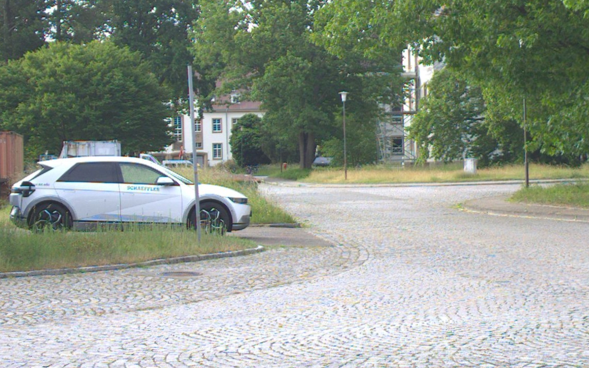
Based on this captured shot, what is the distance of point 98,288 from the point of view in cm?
2344

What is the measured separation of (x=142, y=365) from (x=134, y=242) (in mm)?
15097

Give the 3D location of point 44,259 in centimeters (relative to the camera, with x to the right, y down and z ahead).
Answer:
(-357, 107, 2558)

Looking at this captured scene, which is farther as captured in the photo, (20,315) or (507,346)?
(20,315)

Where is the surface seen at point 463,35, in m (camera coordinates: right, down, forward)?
(4.60, -4.03, 48.84)

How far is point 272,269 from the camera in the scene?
26.3 metres

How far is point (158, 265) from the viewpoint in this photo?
26.7m

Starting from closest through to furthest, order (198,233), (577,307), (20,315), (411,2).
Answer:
(577,307), (20,315), (198,233), (411,2)

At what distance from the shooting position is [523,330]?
15.5 metres

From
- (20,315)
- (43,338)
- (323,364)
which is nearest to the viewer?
(323,364)

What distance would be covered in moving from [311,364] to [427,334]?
2.22m

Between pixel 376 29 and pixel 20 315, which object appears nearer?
pixel 20 315

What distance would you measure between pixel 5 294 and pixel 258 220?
39.7 feet

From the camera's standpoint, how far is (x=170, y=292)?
22.7m

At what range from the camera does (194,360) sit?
44.5 ft

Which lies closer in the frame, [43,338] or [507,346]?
[507,346]

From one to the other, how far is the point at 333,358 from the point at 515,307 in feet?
14.6

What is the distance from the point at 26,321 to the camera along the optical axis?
760 inches

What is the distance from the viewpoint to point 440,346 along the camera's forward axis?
47.0 ft

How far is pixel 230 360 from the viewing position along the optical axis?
44.5ft

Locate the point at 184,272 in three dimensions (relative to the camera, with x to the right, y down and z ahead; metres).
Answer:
(-1.59, 1.28, 26.01)

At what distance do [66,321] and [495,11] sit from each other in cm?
2683

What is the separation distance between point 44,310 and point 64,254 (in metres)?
5.55
